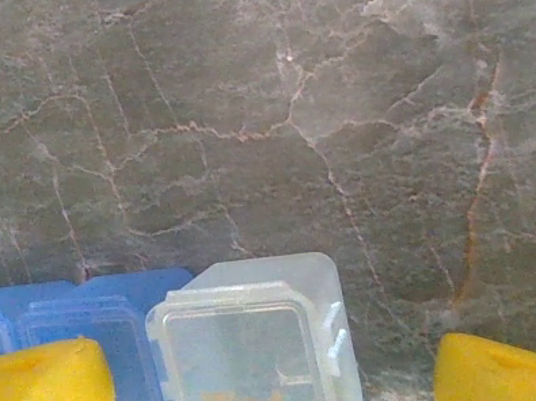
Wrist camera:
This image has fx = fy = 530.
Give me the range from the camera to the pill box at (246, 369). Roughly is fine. 0.08 m
